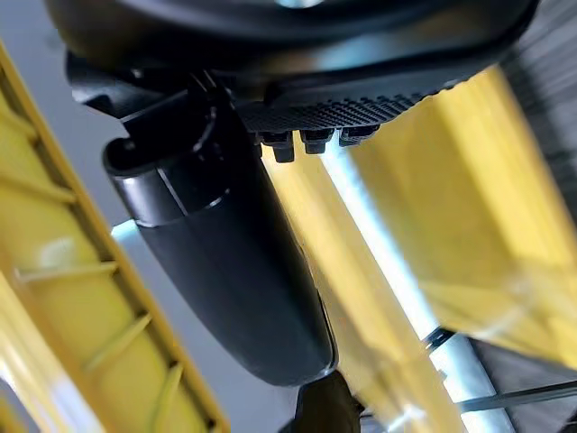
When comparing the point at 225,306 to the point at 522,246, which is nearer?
the point at 225,306

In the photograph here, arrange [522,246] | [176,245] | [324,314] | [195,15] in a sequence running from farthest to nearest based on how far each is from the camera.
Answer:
[522,246], [324,314], [176,245], [195,15]

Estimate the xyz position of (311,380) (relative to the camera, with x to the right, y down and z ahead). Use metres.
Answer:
(0.009, 0.063, 0.109)

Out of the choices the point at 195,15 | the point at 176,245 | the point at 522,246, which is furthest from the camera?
the point at 522,246

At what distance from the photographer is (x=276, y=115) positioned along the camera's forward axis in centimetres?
7.0

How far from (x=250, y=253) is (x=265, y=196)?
1.5cm

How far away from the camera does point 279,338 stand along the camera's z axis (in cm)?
8.6

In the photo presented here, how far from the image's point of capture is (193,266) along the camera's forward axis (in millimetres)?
65

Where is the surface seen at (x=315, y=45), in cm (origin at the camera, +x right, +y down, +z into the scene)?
(0.4, -2.9, 4.5)

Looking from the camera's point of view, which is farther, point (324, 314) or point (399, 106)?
point (324, 314)

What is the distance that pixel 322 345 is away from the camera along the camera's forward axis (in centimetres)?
10.1

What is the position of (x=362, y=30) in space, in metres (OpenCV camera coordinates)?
(0.012, -0.030, 0.043)

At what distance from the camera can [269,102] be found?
6.1cm

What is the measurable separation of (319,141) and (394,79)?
0.09 m

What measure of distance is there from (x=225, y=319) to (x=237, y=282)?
1.6 centimetres

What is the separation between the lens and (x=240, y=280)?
0.226ft

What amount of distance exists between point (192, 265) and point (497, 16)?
7.4 cm

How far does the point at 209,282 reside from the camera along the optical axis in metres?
0.07

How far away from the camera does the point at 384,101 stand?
65 mm

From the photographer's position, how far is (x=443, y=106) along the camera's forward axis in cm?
60.8

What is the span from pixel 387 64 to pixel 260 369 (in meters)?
0.10

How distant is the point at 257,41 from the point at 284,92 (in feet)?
0.04

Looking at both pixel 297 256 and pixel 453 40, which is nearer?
pixel 453 40
